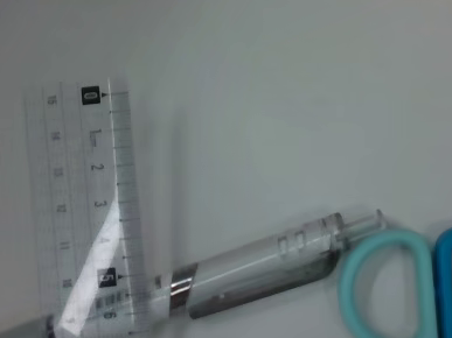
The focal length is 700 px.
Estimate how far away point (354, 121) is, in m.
0.211
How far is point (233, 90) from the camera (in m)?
0.216
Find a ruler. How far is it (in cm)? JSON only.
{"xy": [81, 154], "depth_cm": 19.7}
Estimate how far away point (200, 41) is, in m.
0.220
